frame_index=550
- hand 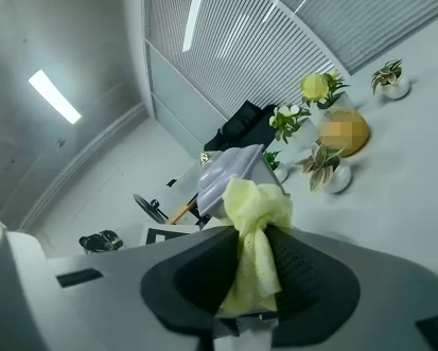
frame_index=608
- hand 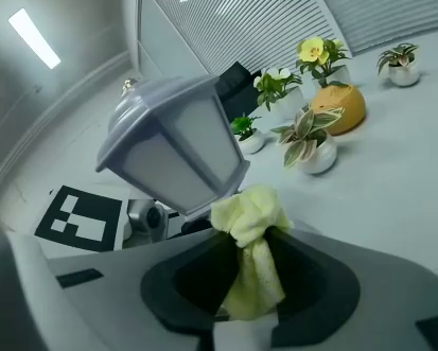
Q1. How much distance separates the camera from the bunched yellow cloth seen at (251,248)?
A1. Estimated at 10 cm.

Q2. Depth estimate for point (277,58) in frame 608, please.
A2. About 71 cm.

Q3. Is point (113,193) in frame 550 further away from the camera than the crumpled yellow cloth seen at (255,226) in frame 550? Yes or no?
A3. Yes

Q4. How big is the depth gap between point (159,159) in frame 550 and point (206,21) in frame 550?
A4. About 280 cm.

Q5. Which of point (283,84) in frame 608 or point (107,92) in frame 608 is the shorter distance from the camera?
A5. Point (283,84) in frame 608 is the nearer one.

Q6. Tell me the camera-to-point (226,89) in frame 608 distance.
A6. I'd say 98 cm.

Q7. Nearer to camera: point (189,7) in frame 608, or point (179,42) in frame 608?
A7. That would be point (189,7) in frame 608.

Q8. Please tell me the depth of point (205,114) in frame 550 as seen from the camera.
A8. That's 181 cm.

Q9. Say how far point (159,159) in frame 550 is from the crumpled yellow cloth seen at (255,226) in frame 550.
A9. Approximately 376 cm.

